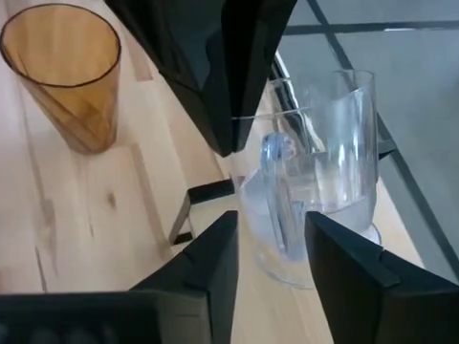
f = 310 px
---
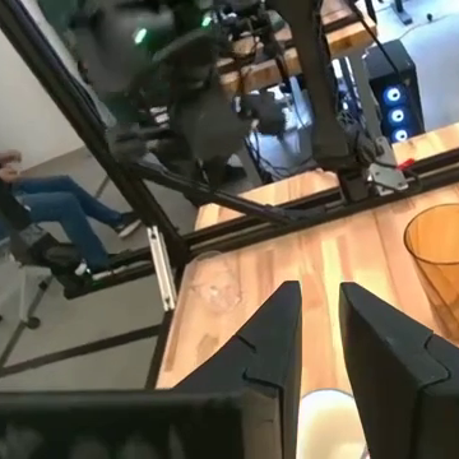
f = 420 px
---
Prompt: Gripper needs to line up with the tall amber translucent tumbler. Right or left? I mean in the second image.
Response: Right

